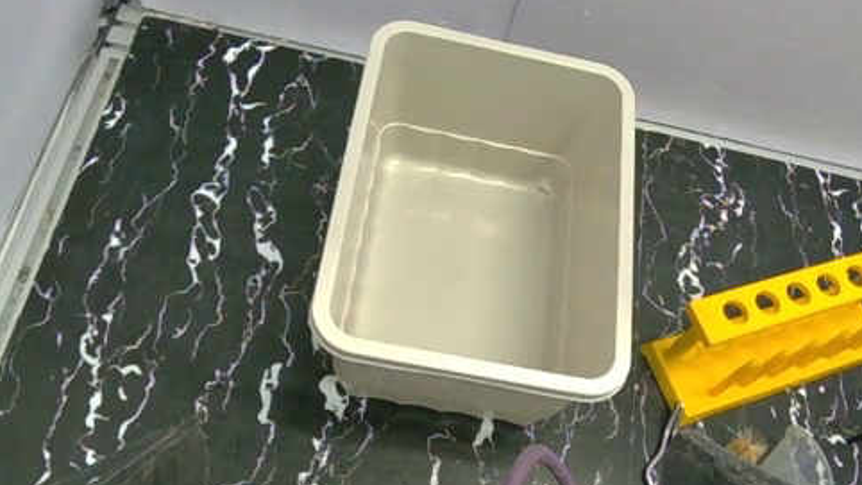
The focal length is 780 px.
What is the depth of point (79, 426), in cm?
58.2
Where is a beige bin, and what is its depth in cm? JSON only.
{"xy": [469, 321], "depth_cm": 66.6}
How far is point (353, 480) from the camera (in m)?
0.601
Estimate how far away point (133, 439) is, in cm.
58.5
